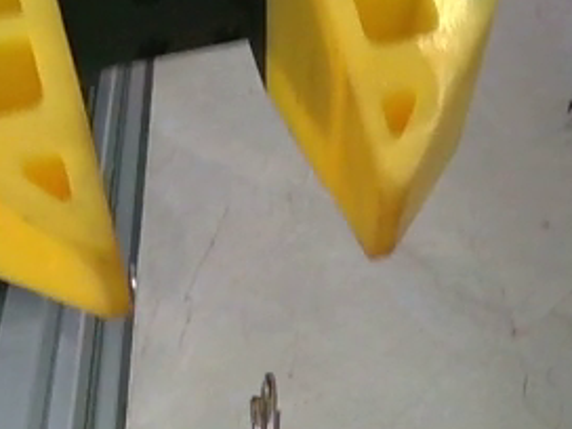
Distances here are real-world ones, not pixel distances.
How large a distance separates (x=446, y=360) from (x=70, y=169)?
236 mm

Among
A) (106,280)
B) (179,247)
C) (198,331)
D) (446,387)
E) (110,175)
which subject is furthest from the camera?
(110,175)

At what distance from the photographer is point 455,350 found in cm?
31.2

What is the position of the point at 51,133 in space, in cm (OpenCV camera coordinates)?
(-2.9, -1.0, 9.9)

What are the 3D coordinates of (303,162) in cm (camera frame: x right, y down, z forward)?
(0.8, -2.5, 39.3)

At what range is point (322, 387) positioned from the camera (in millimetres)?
311

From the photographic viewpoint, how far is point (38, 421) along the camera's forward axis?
1.062 feet

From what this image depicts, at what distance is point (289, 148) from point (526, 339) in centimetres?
14.9

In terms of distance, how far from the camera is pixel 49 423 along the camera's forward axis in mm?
322

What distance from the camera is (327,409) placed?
30.5cm

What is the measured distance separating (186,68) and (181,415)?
21.7cm

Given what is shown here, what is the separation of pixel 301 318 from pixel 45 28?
0.794 ft

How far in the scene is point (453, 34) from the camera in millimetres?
109

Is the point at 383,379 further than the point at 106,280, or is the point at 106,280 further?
the point at 383,379

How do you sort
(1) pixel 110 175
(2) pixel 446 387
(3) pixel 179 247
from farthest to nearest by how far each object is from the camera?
1. (1) pixel 110 175
2. (3) pixel 179 247
3. (2) pixel 446 387

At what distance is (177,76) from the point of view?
0.457 meters

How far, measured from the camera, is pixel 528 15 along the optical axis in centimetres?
43.7

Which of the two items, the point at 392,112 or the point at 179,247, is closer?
the point at 392,112

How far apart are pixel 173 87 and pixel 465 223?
0.608 feet

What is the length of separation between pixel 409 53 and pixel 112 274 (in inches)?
1.86

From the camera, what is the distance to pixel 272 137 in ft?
1.344

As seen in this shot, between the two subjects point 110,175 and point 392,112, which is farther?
point 110,175

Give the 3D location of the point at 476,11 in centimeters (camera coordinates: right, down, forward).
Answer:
(2.5, -2.7, 11.1)
